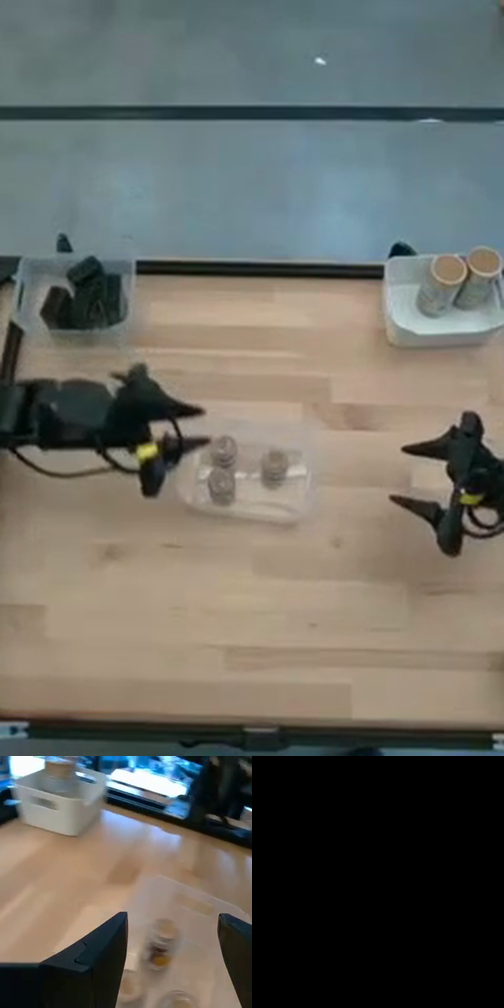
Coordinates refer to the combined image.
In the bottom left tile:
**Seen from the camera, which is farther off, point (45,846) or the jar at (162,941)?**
Point (45,846)

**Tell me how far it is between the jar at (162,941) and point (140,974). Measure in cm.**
Roughly 6.0 centimeters

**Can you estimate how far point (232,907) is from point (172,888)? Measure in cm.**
Roughly 11.1 centimeters

